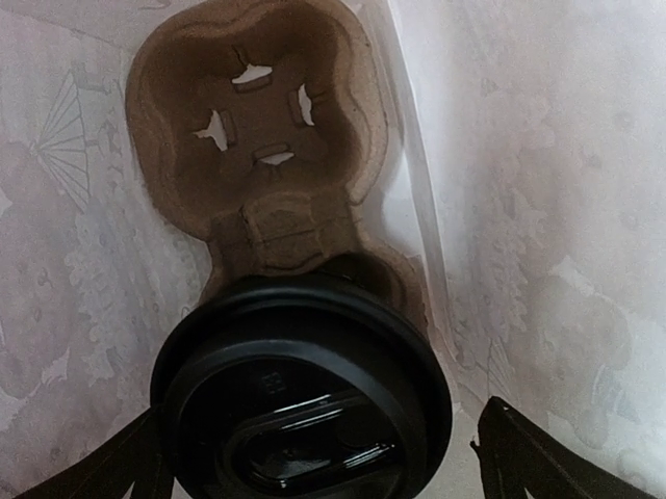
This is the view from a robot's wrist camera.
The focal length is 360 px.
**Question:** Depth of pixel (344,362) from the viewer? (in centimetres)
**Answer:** 8.3 cm

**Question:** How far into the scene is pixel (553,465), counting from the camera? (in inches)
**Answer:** 2.2 in

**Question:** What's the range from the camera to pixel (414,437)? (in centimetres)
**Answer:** 8.3 cm

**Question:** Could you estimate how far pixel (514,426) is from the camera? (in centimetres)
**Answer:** 7.4 cm

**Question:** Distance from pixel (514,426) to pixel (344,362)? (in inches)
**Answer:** 1.9 in

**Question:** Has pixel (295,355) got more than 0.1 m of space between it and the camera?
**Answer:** no

